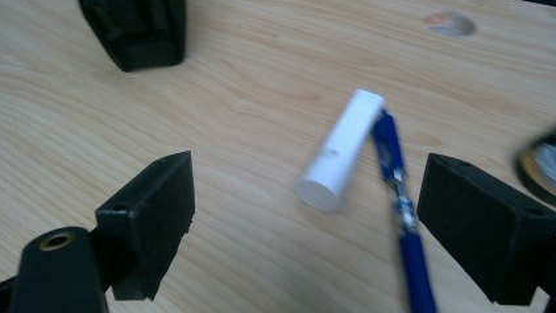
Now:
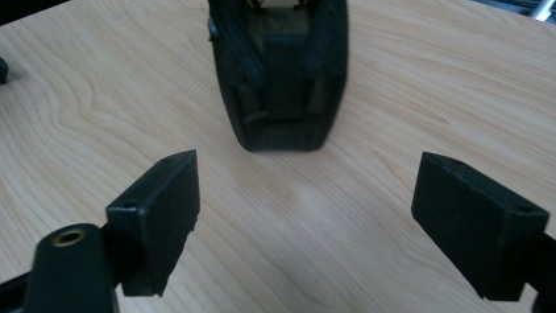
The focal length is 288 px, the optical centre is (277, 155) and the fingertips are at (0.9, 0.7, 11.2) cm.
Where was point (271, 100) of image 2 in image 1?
[121, 17]
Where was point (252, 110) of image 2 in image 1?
[110, 27]
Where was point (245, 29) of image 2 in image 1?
out of view
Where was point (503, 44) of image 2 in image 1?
out of view
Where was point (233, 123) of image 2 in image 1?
[103, 45]
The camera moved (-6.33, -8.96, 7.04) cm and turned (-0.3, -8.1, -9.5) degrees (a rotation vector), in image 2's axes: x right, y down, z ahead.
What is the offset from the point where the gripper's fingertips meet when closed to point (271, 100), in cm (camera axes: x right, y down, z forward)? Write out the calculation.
Match in image 1: (121, 17)
Lens distortion: small
Without the rotation = (121, 17) rotated by (0.3, 8.1, 9.5) degrees = (193, 4)
Shift in y = 4 - 100 = -96 px
Pixels from centre = 4 - 155 = -151 px
Depth = (focal length * move down - pixels from centre * move ahead) / shift = (288 * (-8.96) - (-151) * 7.04) / (-96) = (-2580.48 - (-1063.04)) / (-96) = -1517.44 / (-96) = 15.8 cm
Right of the camera = (x - centre x) * depth / focal length = (271 - 277) * 15.8 / 288 = -0.3 cm
Down from the camera = (y - centre y) * depth / focal length = (100 - 155) * 15.8 / 288 = -3.0 cm
Offset = (right, down, depth) - fingertips = (-0.3, -3.0, 15.8) - (0.9, 0.7, 11.2) = (-1.2, -3.7, 4.6) cm
Is that point where the fingertips would close? no
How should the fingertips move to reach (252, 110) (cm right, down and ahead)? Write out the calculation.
Match in image 1: (110, 27)
Lens distortion: small
Without the rotation = (110, 27) rotated by (0.3, 8.1, 9.5) degrees = (182, 12)
Shift in y = 12 - 110 = -98 px
Pixels from centre = 12 - 155 = -143 px
Depth = (focal length * move down - pixels from centre * move ahead) / shift = (288 * (-8.96) - (-143) * 7.04) / (-98) = (-2580.48 - (-1006.72)) / (-98) = -1573.76 / (-98) = 16.1 cm
Right of the camera = (x - centre x) * depth / focal length = (252 - 277) * 16.1 / 288 = -1.4 cm
Down from the camera = (y - centre y) * depth / focal length = (110 - 155) * 16.1 / 288 = -2.5 cm
Offset = (right, down, depth) - fingertips = (-1.4, -2.5, 16.1) - (0.9, 0.7, 11.2) = (-2.3, -3.2, 4.9) cm
Is that point where the fingertips would close? no
